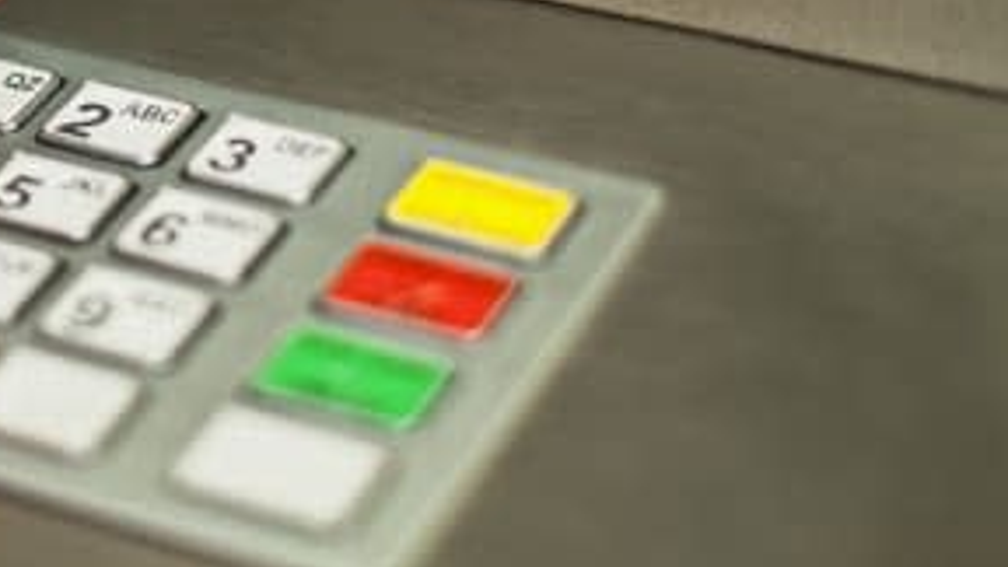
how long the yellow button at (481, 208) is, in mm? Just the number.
25
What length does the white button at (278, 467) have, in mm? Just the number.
25
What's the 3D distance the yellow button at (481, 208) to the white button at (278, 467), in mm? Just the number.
63
